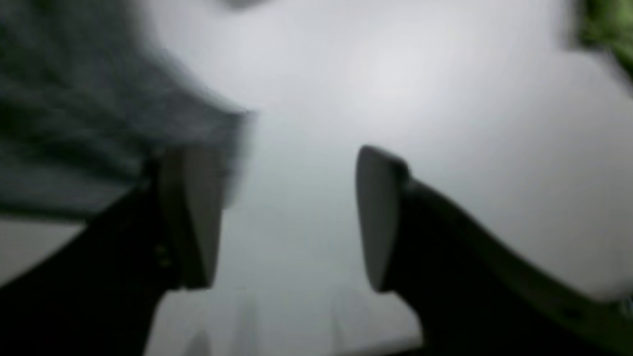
Let me know the depth of point x=61, y=236.
The distance between the lens and point x=61, y=236 is 16.3 centimetres.
the depth at the t-shirt at x=28, y=94?
Along the camera's viewing axis, the t-shirt at x=28, y=94 is 16.4 centimetres out.
Work out how far point x=63, y=44 is from the camera's viewpoint.
Point x=63, y=44 is at a depth of 17.4 centimetres.
Along the camera's viewing axis, how much farther is point x=617, y=94 than point x=86, y=61?
The range offset of point x=617, y=94 beyond point x=86, y=61 is 27.4 centimetres.
For the log: distance between the t-shirt at x=28, y=94 and point x=86, y=61?
The direct distance between the t-shirt at x=28, y=94 and point x=86, y=61 works out to 3.3 centimetres.
dist point x=452, y=33 to point x=587, y=278?
The distance of point x=452, y=33 from point x=587, y=278 is about 28.7 centimetres.
Point x=291, y=166 — depth?
Point x=291, y=166 lies at roughly 23.0 centimetres from the camera.
If you stretched a string from point x=617, y=94 straight to point x=63, y=44, how long would it be?
A straight line from point x=617, y=94 to point x=63, y=44 would be 57.2 centimetres long.
